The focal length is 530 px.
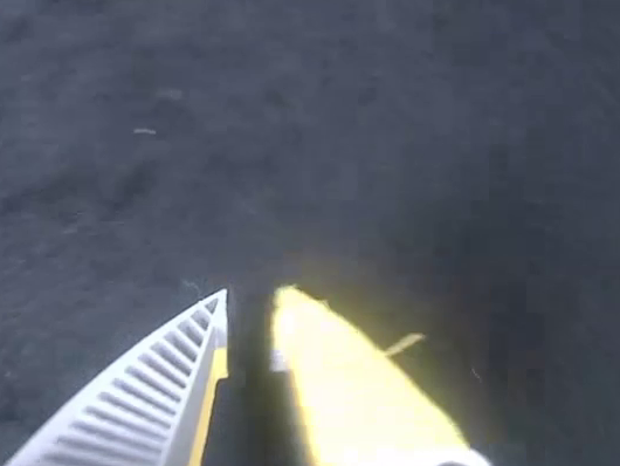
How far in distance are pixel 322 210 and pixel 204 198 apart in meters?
0.034

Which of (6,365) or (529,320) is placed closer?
(6,365)

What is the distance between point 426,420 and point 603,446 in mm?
126

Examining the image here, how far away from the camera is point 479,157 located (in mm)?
163

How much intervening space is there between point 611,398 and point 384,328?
0.272 ft

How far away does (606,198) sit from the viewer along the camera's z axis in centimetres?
17.1

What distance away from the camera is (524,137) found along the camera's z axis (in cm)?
16.5

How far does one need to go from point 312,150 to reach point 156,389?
0.084 meters

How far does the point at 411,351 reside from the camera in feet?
0.539

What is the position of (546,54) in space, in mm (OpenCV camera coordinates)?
(72, -54, 164)

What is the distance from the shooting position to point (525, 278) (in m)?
0.169

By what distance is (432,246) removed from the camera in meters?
0.163

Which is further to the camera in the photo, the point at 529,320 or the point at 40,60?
the point at 529,320

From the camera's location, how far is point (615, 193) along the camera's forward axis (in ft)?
0.563

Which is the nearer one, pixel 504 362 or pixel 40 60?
pixel 40 60

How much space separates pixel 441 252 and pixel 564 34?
76mm

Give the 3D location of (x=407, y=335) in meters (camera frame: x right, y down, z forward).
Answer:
(0.030, 0.032, 0.164)

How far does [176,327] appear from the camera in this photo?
0.115 m

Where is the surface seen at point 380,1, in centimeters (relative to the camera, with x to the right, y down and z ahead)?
(2.0, -6.7, 15.4)

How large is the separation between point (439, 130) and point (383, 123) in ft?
0.058

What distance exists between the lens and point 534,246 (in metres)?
0.168
